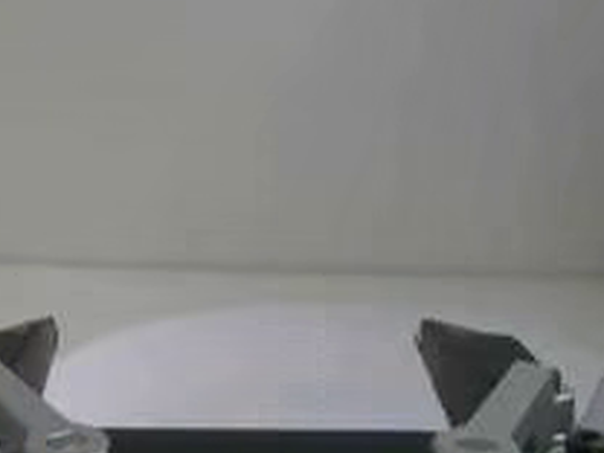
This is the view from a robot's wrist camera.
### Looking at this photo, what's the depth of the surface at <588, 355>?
Approx. 615 millimetres

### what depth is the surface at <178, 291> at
Approx. 704 millimetres

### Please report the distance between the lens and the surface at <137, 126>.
Approx. 741 millimetres

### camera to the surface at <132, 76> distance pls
Approx. 731 millimetres

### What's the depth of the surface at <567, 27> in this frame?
Approx. 748 millimetres

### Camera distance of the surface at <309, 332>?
Approx. 571 millimetres

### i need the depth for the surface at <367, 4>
Approx. 732 millimetres

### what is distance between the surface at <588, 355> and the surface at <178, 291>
Approx. 280 millimetres

